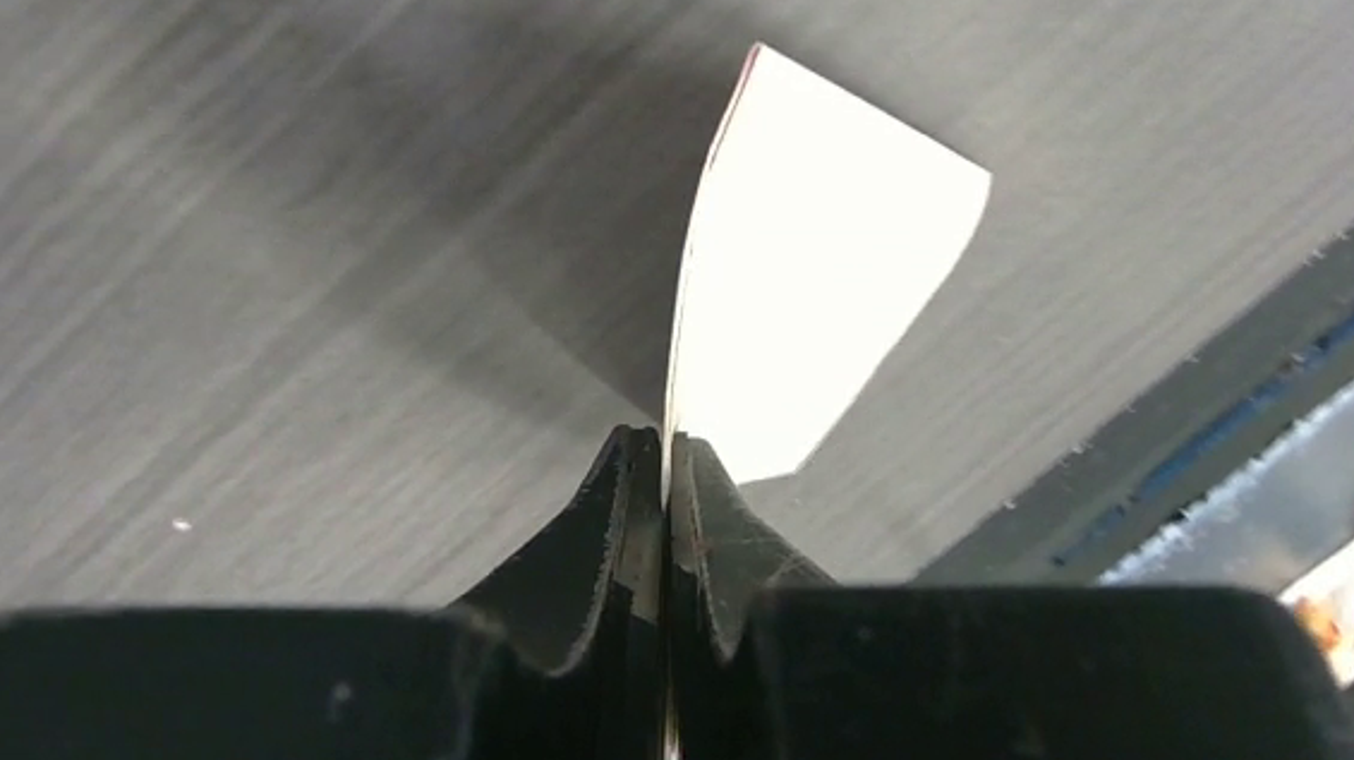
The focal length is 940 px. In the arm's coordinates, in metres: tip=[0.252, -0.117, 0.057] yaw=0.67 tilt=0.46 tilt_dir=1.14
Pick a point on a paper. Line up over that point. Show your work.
Paper: pixel (832, 216)
Going straight down, the gripper lands at: (565, 284)
Offset right in the picture ≈ 0.059 m
Offset up in the picture ≈ 0.002 m
Picture right, in the arm's axes = (cos(yaw), sin(yaw)) = (cos(0.67), sin(0.67)) = (0.784, 0.621)
Picture up, in the arm's axes = (-sin(yaw), cos(yaw)) = (-0.621, 0.784)
Move = offset right * picture right + offset up * picture up = 0.059 * (0.784, 0.621) + 0.002 * (-0.621, 0.784) = (0.045, 0.038) m
Goal = tip + move = (0.252, -0.117) + (0.045, 0.038) = (0.297, -0.079) m
Distance to move = sqrt(0.045^2 + 0.038^2) = 0.059 m
Lined up before moving (within 0.02 m)? 0.059 >= 0.02, so no
